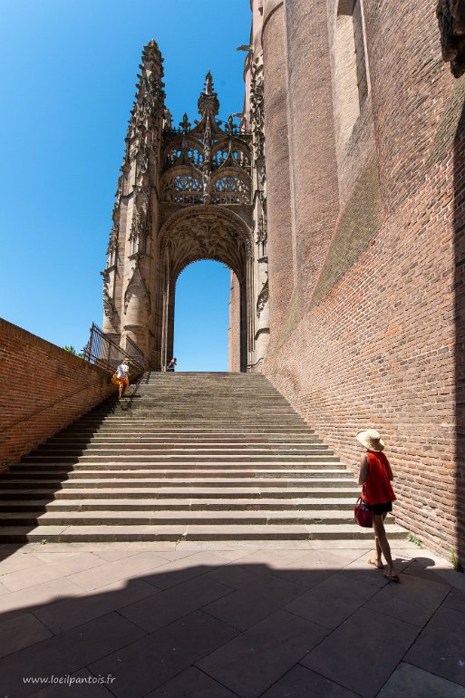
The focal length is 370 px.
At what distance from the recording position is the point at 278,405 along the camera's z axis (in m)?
10.9

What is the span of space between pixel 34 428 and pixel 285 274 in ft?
36.3

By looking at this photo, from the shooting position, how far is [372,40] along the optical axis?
6.82 metres

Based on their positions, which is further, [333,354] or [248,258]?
[248,258]

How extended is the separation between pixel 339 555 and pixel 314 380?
5.35 metres

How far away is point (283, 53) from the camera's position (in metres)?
18.3

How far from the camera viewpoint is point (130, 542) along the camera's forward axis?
4.50 meters

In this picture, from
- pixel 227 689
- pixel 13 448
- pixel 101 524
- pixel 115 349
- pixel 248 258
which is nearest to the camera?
pixel 227 689

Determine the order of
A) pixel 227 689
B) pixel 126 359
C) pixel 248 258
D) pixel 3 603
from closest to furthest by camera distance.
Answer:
pixel 227 689
pixel 3 603
pixel 126 359
pixel 248 258

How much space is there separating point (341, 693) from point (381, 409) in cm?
418

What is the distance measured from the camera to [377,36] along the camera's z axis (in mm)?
6586

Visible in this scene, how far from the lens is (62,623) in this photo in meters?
2.67

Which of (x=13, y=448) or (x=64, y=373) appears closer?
(x=13, y=448)

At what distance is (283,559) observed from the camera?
3947 millimetres

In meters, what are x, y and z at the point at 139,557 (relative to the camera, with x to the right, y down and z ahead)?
(-1.02, 2.27, 4.03)

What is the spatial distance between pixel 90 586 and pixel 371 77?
9.28 meters

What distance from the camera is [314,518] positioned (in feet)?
16.5

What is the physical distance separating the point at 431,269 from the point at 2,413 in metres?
6.95

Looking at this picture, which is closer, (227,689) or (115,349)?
(227,689)

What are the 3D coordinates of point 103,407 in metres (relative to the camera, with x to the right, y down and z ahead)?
(-3.57, 1.62, 10.23)

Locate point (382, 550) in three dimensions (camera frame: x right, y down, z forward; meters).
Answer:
(1.49, 2.01, 3.68)

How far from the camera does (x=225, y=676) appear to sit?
6.97 ft

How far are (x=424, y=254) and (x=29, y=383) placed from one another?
714 cm
